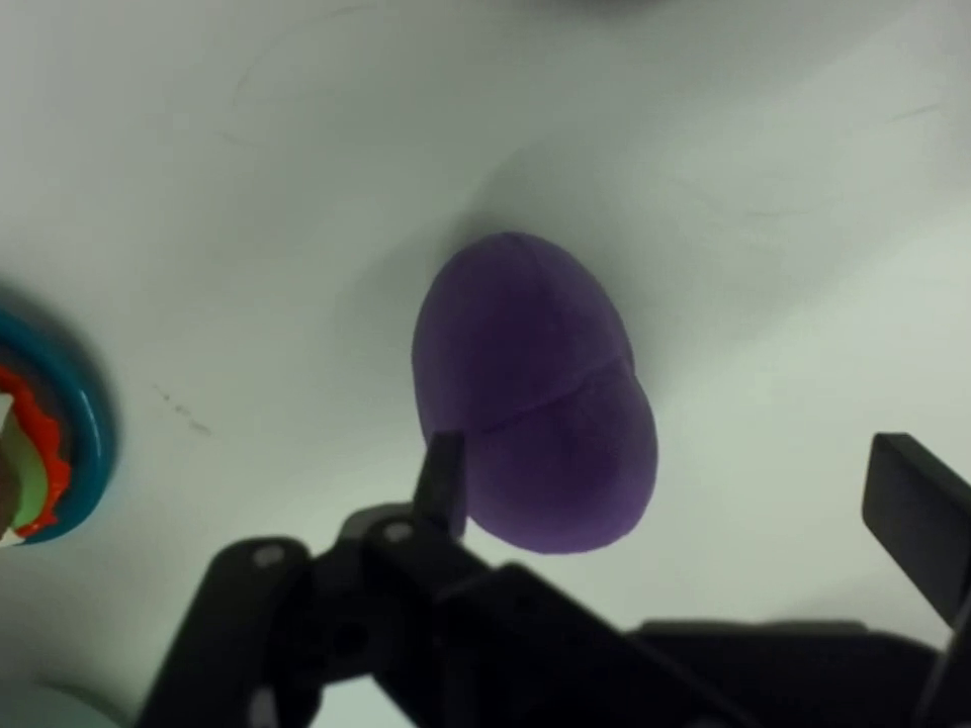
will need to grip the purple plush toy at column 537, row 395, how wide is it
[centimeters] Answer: 5.8 centimeters
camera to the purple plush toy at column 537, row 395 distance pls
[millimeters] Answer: 176 millimeters
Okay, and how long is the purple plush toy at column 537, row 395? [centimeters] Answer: 8.5 centimeters
